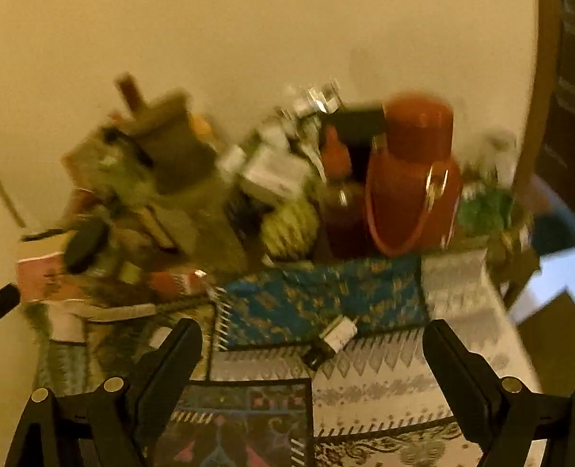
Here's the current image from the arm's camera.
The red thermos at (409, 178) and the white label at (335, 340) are 190 mm apart.
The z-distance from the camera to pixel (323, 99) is 533 mm.
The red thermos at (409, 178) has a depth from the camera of 277 mm.
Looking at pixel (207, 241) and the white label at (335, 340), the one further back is pixel (207, 241).
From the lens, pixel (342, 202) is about 361 mm away.
